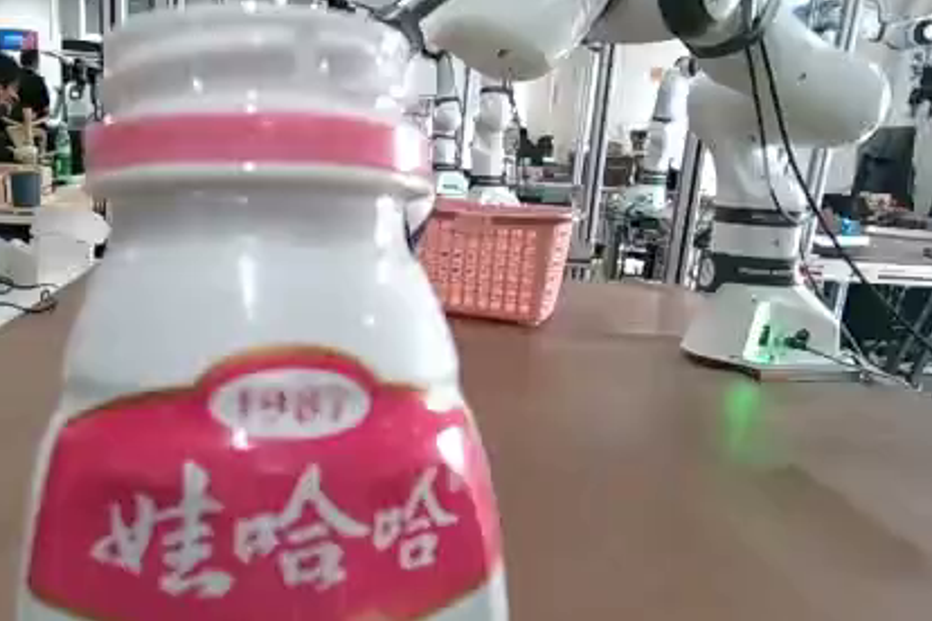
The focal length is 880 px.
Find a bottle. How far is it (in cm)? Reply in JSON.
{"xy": [264, 525], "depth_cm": 8.1}
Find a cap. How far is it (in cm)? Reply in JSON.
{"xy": [255, 57], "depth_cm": 8.8}
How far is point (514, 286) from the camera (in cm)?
134.1
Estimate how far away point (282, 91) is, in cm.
8.9
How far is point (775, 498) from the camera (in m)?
0.722
